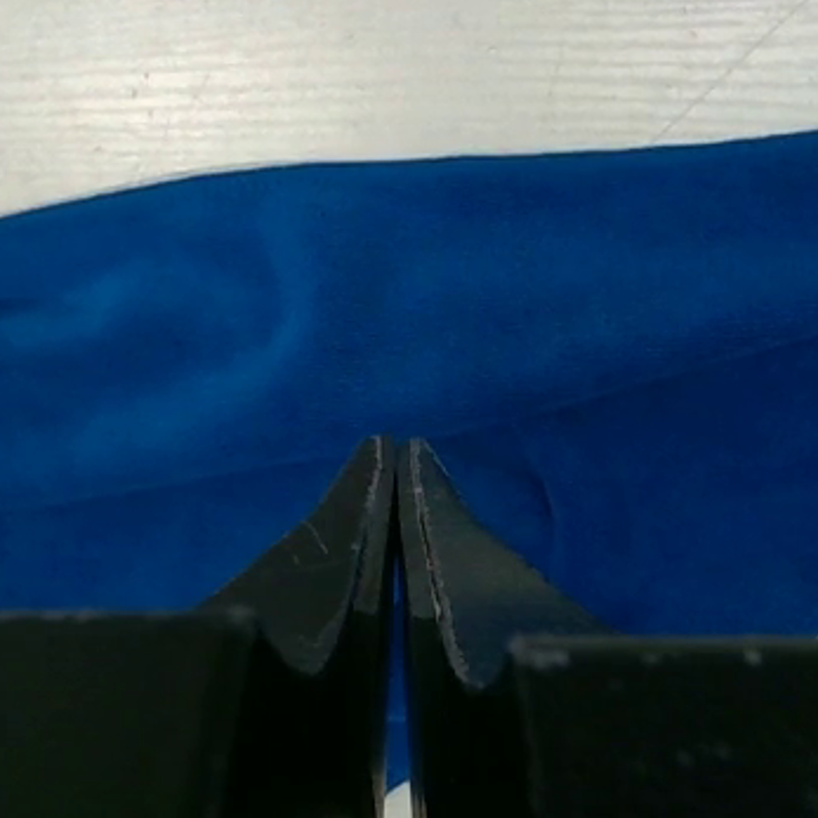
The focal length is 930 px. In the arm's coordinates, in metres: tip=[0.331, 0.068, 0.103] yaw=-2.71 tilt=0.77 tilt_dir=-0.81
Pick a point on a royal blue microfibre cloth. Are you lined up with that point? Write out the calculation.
Royal blue microfibre cloth: at (684, 366)
Spot straight below the gripper: (492, 377)
Error right in the image ≈ 0.044 m
Error up in the image ≈ 0.004 m
Image right, in the arm's axes = (cos(yaw), sin(yaw)) = (cos(-2.71), sin(-2.71)) = (-0.908, -0.418)
Image up, in the arm's axes = (-sin(yaw), cos(yaw)) = (0.418, -0.908)
Move = error right × image right + error up × image up = 0.044 × (-0.908, -0.418) + 0.004 × (0.418, -0.908) = (-0.038, -0.022) m
Goal = tip + move = (0.331, 0.068) + (-0.038, -0.022) = (0.293, 0.046) m
Distance to move = √((-0.038)² + (-0.022)²) = 0.044 m
Lined up (within 0.02 m)? 0.044 ≥ 0.02, so no
